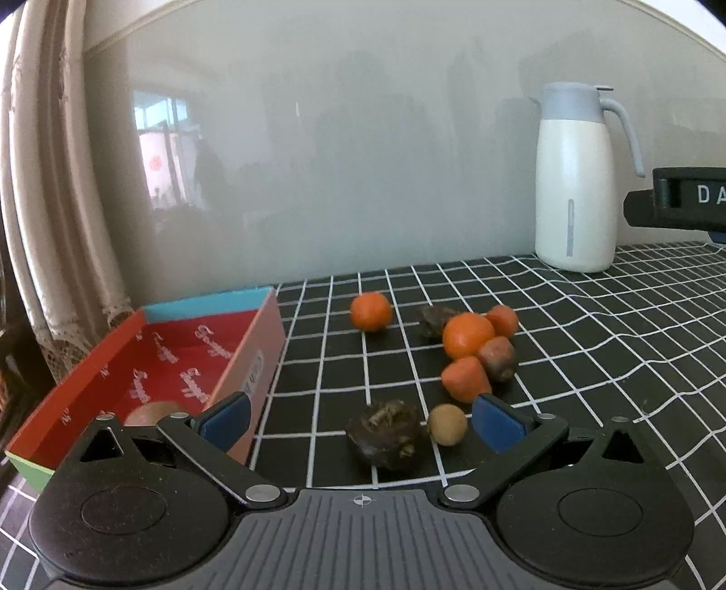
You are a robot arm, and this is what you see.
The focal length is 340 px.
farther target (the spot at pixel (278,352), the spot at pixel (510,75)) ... spot at pixel (510,75)
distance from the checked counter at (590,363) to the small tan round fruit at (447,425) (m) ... 0.151
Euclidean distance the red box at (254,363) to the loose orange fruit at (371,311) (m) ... 0.123
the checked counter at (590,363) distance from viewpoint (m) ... 0.236
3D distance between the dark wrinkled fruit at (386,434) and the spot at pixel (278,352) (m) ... 0.157
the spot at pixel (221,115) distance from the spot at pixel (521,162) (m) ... 0.470
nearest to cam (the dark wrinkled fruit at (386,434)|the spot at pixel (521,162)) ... dark wrinkled fruit at (386,434)
